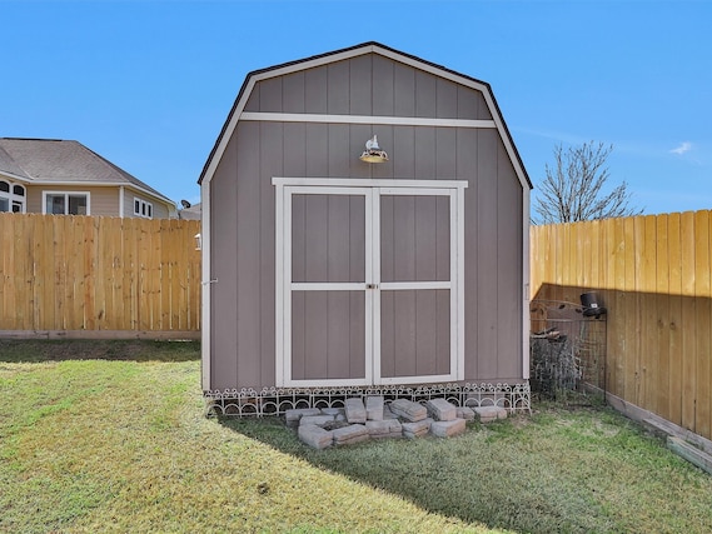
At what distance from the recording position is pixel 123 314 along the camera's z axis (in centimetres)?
654

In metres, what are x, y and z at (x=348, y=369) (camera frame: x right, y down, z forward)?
(-0.06, 0.94, 3.82)

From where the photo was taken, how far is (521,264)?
12.8 ft

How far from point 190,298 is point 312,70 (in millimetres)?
4276

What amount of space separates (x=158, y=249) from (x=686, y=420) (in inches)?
265

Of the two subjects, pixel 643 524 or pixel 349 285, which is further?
pixel 349 285

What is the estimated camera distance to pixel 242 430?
11.2 feet

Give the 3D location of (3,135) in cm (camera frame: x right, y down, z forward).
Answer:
(-1073, -400, 1306)

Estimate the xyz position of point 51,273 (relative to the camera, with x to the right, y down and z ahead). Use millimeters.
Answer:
(-4564, 93, 6425)

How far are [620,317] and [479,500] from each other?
2.52m

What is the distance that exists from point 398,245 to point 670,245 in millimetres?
2185

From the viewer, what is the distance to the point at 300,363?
3.79 m

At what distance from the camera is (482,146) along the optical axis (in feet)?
12.7

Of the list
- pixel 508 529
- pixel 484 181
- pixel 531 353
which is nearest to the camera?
pixel 508 529

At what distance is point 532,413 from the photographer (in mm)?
3804

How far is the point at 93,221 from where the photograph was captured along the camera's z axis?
646 cm

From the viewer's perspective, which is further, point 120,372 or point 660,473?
point 120,372

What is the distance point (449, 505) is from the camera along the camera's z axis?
7.49 feet

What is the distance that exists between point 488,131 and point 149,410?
4028mm

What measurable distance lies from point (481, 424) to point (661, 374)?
153 cm

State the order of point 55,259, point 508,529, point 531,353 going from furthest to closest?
1. point 55,259
2. point 531,353
3. point 508,529

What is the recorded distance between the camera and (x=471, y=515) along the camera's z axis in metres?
2.19

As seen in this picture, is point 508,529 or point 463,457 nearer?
point 508,529
